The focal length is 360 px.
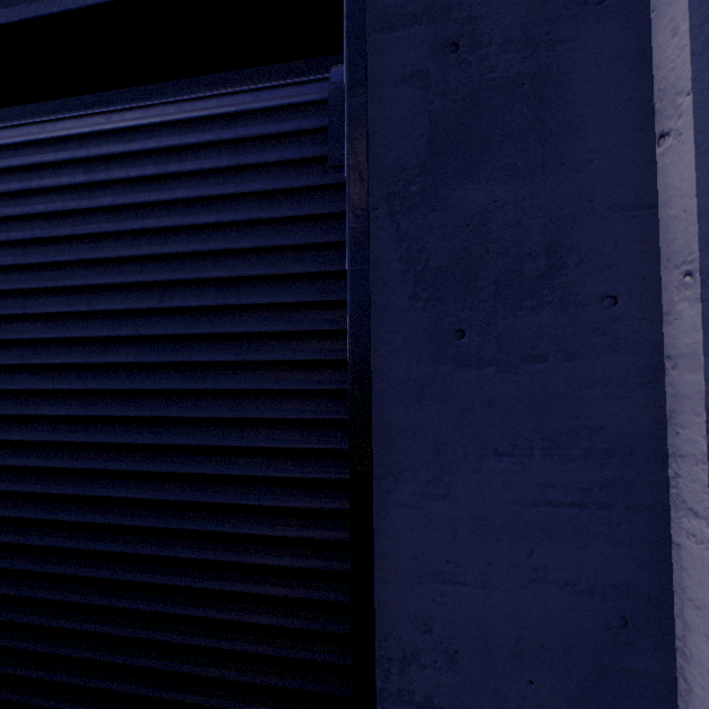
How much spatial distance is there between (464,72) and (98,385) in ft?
7.08

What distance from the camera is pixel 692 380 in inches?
41.7

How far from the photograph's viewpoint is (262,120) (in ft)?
5.74

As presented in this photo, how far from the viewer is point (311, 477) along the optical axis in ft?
5.47

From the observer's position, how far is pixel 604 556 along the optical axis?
120 centimetres

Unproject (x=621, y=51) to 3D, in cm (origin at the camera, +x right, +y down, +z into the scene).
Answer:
(90, -103, 122)

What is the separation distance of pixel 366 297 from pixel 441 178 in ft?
1.69

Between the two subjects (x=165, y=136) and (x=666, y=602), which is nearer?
(x=666, y=602)

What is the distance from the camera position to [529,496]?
1238 millimetres

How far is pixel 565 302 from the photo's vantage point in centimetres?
123

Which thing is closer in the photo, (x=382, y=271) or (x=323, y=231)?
(x=382, y=271)

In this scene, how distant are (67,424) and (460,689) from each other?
6.99 feet

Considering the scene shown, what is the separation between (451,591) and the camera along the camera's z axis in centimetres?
127

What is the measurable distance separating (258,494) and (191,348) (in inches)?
30.6

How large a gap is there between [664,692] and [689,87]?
1852mm

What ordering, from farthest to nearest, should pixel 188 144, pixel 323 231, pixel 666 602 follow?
pixel 188 144, pixel 323 231, pixel 666 602

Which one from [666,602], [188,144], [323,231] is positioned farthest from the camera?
[188,144]

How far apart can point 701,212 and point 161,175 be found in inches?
86.1

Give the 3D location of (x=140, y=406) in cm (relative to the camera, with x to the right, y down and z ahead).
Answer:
(-108, 26, 182)

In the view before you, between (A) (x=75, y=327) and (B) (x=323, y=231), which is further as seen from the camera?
(A) (x=75, y=327)

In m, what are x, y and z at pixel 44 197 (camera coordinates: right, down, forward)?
(-1.68, -0.85, 1.95)

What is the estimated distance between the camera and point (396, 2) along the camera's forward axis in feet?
4.45

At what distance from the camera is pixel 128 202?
186cm
